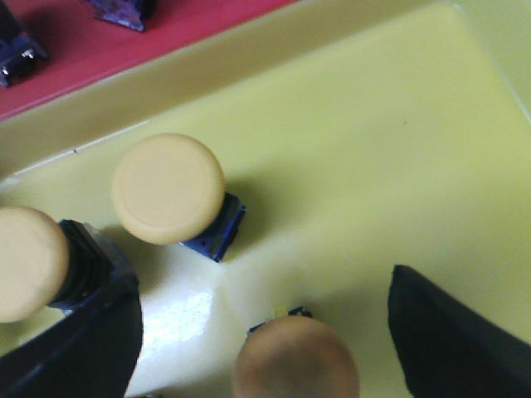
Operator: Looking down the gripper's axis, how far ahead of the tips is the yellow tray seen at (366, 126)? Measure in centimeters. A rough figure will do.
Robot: About 12 cm
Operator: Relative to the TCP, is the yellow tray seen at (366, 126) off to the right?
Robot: Yes
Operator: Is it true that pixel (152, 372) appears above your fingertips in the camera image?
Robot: No
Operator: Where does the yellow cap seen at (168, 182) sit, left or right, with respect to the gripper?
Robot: Left
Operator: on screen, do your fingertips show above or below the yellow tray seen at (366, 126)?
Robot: Below
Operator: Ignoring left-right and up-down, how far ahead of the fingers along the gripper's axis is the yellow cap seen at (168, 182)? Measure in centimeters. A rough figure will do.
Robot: About 3 cm
